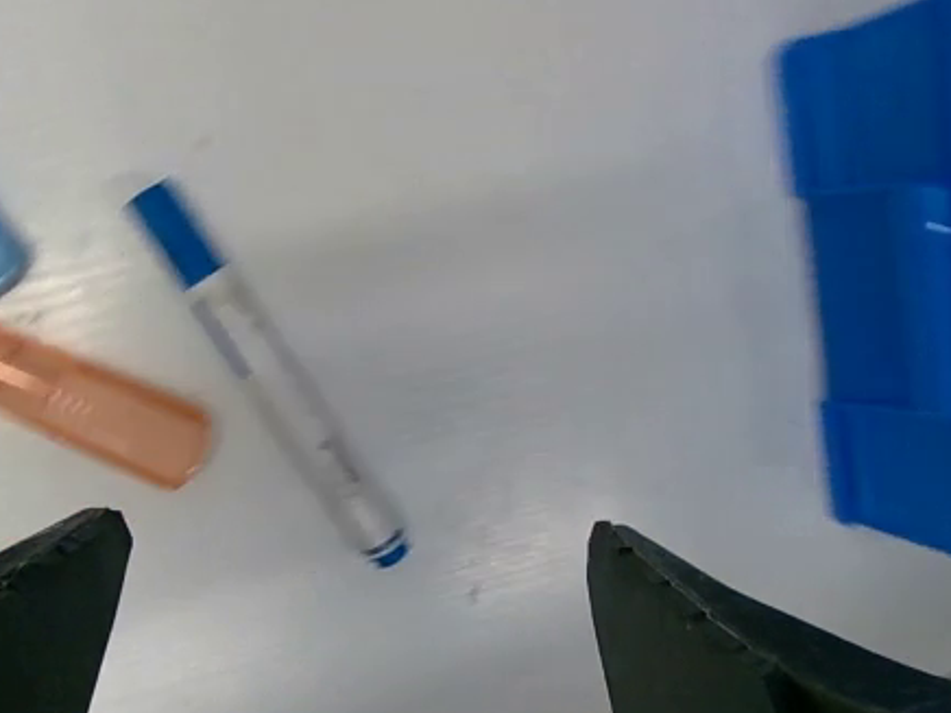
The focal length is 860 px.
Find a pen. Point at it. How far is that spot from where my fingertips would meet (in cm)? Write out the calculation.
Where the fingertips would meet: pixel (351, 535), depth ≈ 14.9 cm
Pen: pixel (291, 404), depth ≈ 27.8 cm
Ahead = object depth - fingertip depth = 27.8 - 14.9 = 12.9 cm
Right of the fingertips ≈ -2.5 cm
Down from the fingertips ≈ -2.8 cm
Straight-line distance = √(ahead² + right² + down²) = √(12.9² + (-2.5)² + (-2.8)²) = 13.4 cm
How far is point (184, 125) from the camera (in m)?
0.263
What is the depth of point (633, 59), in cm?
29.7
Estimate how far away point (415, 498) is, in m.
0.301
